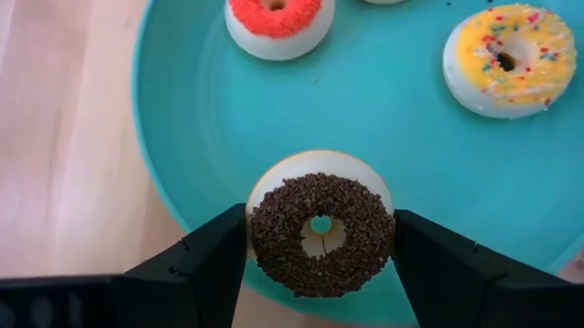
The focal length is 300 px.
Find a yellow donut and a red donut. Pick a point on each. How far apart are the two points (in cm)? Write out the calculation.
Yellow donut: pixel (511, 59), depth ≈ 12.6 cm
Red donut: pixel (273, 22), depth ≈ 12.2 cm
Gap in the image plane ≈ 10.3 cm
Depth gap = 12.6 - 12.2 = 0.4 cm
Straight-line distance = √(gap in the image plane² + depth gap²) = √(10.3² + 0.4²) = 10.3 cm
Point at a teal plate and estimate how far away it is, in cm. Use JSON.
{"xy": [191, 118], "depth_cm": 13.4}
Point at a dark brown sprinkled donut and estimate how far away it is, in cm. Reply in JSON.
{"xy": [321, 234], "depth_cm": 9.5}
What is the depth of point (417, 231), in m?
0.08
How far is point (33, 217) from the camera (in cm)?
14.0
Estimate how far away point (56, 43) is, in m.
0.15
